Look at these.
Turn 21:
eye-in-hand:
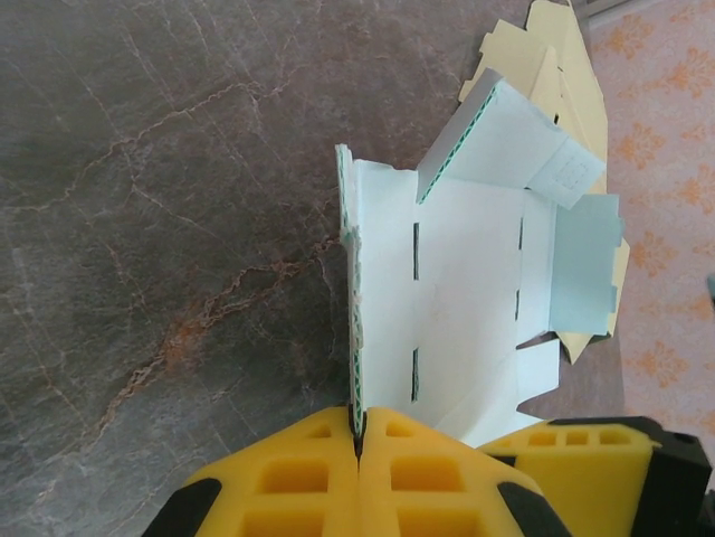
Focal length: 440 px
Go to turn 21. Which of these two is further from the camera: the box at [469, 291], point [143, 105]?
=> the box at [469, 291]
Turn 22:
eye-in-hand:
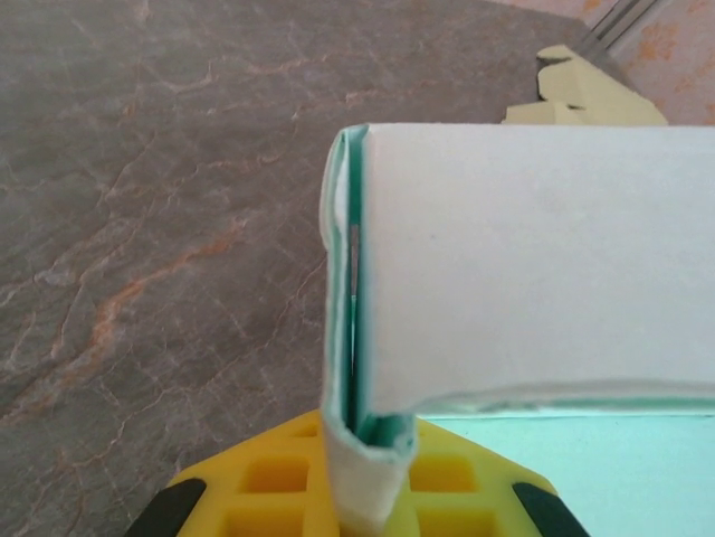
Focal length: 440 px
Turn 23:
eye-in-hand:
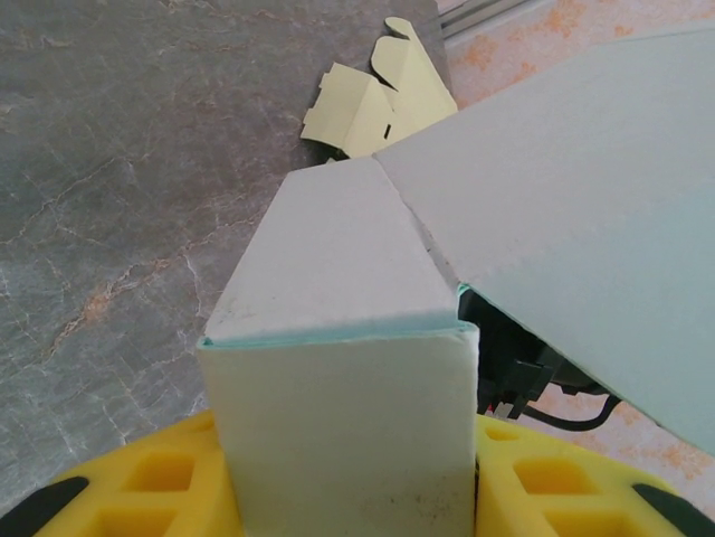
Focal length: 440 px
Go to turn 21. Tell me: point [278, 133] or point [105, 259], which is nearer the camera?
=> point [105, 259]
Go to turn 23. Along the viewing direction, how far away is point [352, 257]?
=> 2.9 in
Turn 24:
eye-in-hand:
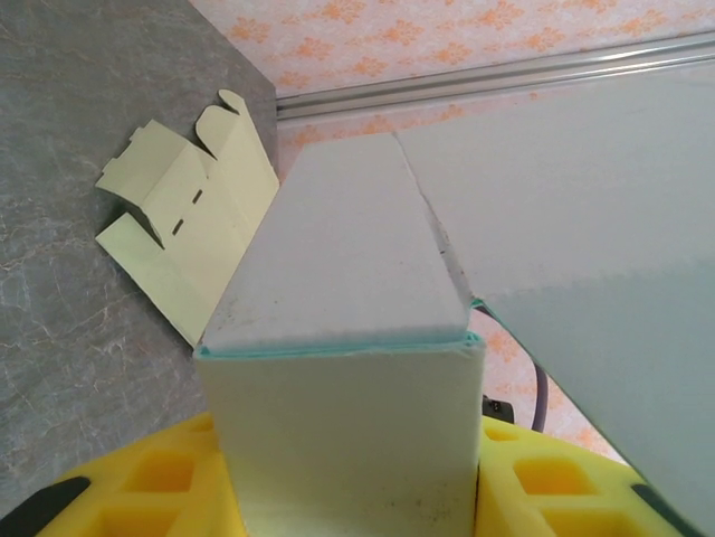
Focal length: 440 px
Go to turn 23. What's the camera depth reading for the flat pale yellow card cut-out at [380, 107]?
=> 16.7 in
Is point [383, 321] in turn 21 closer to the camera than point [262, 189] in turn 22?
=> yes
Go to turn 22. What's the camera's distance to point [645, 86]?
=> 24.3 in
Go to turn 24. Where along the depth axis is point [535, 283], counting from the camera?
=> 2.6 in
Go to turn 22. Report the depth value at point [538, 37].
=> 20.1 in
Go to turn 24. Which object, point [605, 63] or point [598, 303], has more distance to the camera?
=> point [605, 63]
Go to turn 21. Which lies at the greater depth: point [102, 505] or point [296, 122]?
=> point [296, 122]
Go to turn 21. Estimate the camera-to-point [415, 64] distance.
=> 9.2 in
